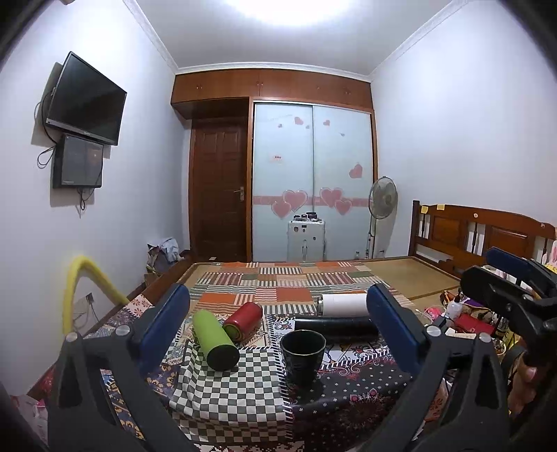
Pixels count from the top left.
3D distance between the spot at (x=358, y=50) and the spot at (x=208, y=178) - 8 feet.
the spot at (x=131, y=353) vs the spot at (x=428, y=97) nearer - The spot at (x=131, y=353).
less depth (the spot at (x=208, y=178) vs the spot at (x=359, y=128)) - The spot at (x=359, y=128).
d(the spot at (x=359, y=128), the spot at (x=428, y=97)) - 4 feet.
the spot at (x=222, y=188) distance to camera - 10 feet.
